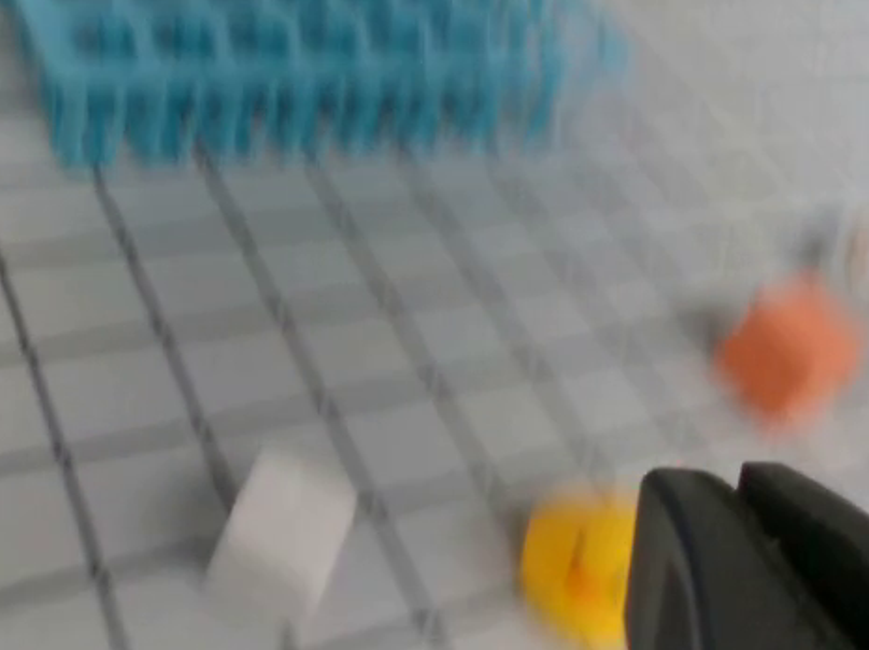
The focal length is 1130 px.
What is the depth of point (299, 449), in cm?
40.8
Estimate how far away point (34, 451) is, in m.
0.373
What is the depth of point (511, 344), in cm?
48.2
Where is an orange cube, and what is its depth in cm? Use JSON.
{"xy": [797, 348], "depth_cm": 46.8}
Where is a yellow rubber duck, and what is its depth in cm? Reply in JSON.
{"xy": [576, 557], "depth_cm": 37.9}
